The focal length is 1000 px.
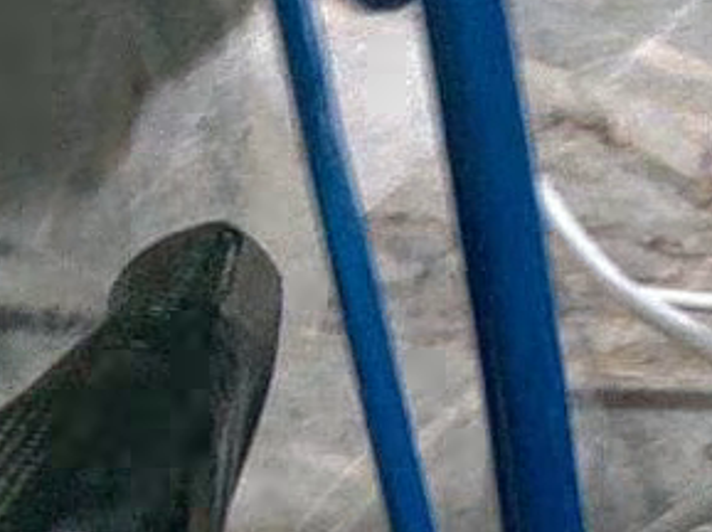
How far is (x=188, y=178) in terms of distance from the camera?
0.849m

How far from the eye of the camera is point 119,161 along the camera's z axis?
82.7 centimetres

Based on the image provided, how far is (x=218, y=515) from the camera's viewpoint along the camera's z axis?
0.074 meters

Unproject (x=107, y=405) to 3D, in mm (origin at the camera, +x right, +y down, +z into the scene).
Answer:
(-17, 9, 68)

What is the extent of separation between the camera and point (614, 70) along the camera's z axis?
1.051m

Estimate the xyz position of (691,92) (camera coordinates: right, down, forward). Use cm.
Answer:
(37.1, -19.2, 109.2)

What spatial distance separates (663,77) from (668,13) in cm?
7.4

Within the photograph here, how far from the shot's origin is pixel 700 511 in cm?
78.1

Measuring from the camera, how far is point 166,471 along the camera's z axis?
6.5cm

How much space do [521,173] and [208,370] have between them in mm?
62

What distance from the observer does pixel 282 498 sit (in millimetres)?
851

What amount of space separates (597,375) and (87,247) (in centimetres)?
50.8

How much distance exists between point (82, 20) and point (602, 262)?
47.4cm

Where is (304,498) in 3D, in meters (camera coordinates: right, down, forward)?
(-0.045, 0.203, 0.859)

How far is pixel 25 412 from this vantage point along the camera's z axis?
67 mm

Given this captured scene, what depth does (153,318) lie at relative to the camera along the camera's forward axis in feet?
0.257
